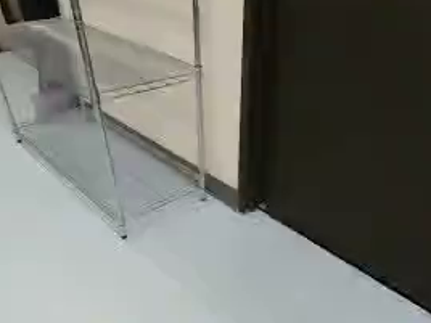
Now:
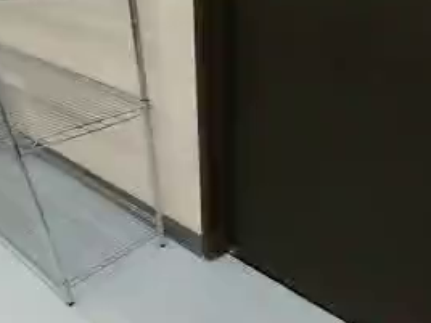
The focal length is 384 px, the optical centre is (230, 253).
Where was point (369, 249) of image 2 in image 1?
[379, 198]
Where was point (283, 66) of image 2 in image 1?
[314, 36]
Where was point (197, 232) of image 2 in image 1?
[233, 187]
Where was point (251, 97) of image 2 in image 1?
[287, 64]
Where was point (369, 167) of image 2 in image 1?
[381, 123]
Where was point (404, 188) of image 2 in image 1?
[409, 141]
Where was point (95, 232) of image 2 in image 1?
[146, 185]
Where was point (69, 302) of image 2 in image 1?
[123, 236]
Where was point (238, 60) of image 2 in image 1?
[278, 32]
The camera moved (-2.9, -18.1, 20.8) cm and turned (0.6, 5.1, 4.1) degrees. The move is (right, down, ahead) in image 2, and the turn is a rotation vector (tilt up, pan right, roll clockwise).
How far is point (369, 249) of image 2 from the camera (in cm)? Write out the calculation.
Match in image 1: (379, 198)
Lens distortion: small
Corrected for the turn = (379, 198) rotated by (-0.6, -5.1, -4.1) degrees = (337, 195)
Shift in y = 195 - 249 = -54 px
Pixels from centre = 195 - 253 = -58 px
Depth = (focal length * move down - pixels from centre * move ahead) / shift = (384 * (-18.1) - (-58) * 20.8) / (-54) = (-6950.4 - (-1206.4)) / (-54) = -5744 / (-54) = 106.4 cm
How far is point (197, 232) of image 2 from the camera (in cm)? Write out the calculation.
Match in image 1: (233, 187)
Lens distortion: small
Corrected for the turn = (233, 187) rotated by (-0.6, -5.1, -4.1) degrees = (194, 192)
Shift in y = 192 - 232 = -40 px
Pixels from centre = 192 - 253 = -61 px
Depth = (focal length * move down - pixels from centre * move ahead) / shift = (384 * (-18.1) - (-61) * 20.8) / (-40) = (-6950.4 - (-1268.8)) / (-40) = -5681.6 / (-40) = 142.0 cm
